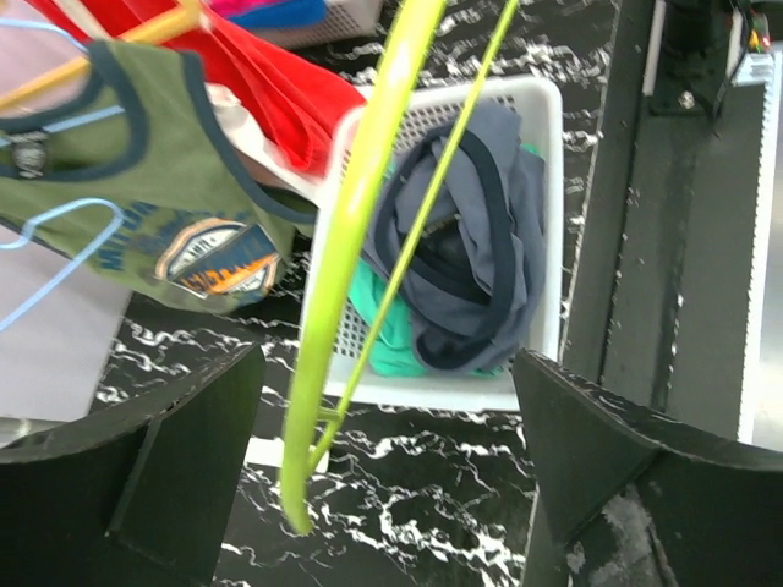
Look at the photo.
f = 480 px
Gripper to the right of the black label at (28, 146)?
Yep.

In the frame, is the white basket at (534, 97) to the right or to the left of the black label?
Right.

